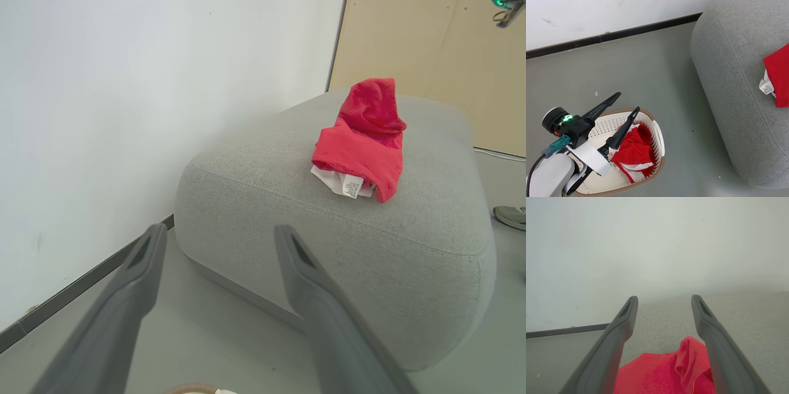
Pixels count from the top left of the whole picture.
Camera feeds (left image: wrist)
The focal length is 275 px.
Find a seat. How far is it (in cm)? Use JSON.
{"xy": [371, 251], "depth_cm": 36.9}
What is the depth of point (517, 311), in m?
0.62
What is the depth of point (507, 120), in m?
1.38
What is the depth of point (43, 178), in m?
0.50
